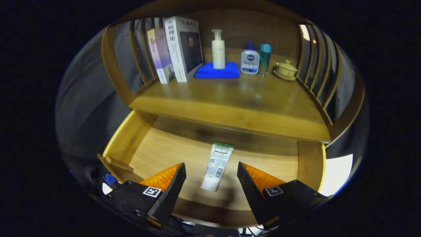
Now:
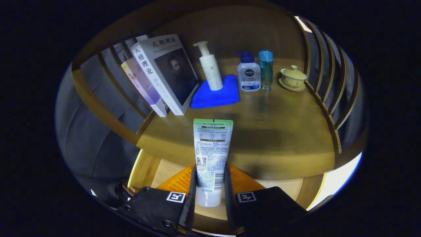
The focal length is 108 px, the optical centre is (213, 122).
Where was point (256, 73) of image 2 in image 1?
[255, 59]
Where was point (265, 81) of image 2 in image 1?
[262, 68]
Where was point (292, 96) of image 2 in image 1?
[284, 83]
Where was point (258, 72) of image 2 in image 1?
[257, 59]
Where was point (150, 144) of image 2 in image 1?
[146, 103]
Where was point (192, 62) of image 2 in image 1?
[202, 46]
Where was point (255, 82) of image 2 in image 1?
[254, 66]
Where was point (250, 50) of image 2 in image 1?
[254, 43]
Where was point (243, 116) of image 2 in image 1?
[243, 86]
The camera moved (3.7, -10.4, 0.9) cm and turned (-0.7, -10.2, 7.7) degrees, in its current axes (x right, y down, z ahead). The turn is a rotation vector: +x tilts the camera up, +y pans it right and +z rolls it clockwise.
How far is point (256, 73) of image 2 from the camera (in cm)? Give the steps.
In image 1: (255, 59)
Lens distortion: too large to triangulate
Depth ≈ 20.9 cm
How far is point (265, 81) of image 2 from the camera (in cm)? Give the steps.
In image 1: (262, 68)
Lens distortion: too large to triangulate
Depth ≈ 22.8 cm
